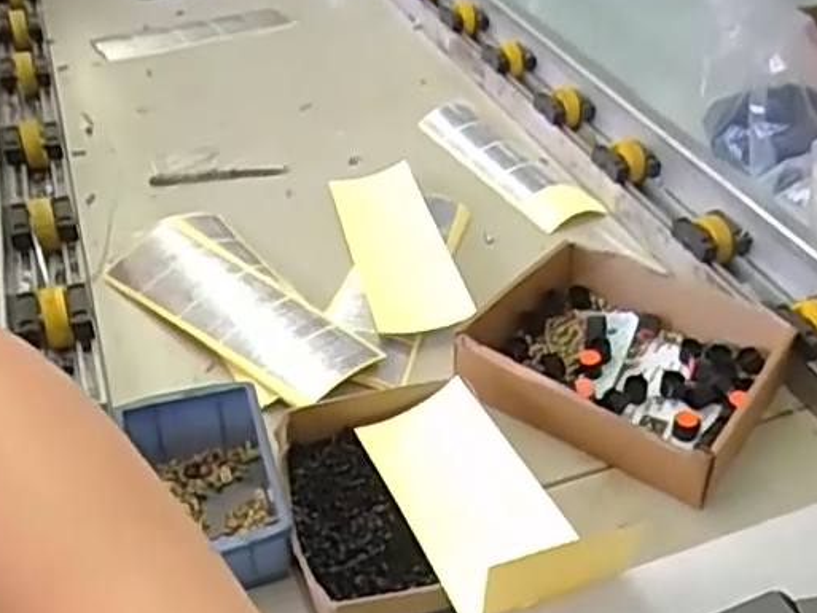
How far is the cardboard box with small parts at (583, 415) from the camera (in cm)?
71.6
